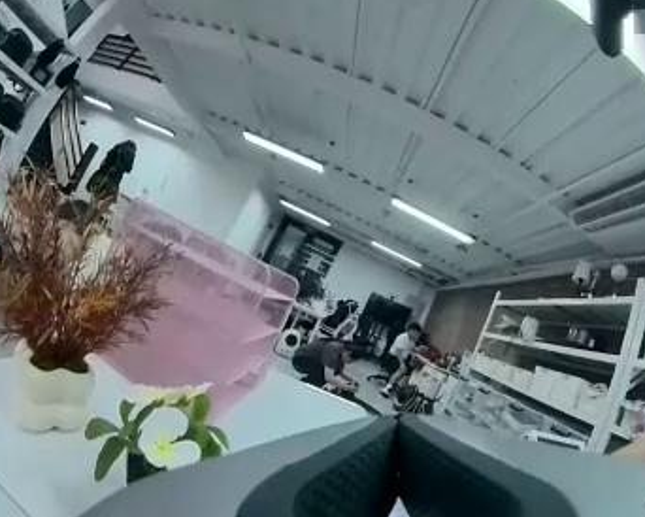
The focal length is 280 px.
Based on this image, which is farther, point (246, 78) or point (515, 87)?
point (246, 78)

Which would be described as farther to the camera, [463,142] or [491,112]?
[463,142]

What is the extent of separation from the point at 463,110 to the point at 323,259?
3425 mm

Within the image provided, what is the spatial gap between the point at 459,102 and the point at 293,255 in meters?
3.659

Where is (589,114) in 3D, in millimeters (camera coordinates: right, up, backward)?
(1699, 1045, -1274)

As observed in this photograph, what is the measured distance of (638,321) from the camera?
103.9cm

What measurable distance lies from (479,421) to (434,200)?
2867 millimetres

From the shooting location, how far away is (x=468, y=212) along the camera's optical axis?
11.367ft

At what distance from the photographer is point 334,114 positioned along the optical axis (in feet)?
10.111

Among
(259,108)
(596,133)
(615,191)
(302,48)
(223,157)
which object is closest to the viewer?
(596,133)

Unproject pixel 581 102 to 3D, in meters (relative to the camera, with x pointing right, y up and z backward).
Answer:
(1.606, 1.094, -1.254)

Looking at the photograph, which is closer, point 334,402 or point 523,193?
point 334,402

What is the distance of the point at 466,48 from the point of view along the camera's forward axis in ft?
4.961

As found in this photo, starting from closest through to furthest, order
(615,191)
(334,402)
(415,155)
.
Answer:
(334,402) → (615,191) → (415,155)

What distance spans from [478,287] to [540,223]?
1.859m

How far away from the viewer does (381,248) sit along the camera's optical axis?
473.4 centimetres

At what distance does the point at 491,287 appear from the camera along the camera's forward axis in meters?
3.969

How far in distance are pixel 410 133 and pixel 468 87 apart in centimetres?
91.6

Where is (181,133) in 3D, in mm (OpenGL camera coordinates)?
(-2625, 2272, -5040)

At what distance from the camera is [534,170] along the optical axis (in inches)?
82.14

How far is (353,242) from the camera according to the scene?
5045 mm

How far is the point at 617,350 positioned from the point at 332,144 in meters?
3.963

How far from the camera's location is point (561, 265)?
275.7cm
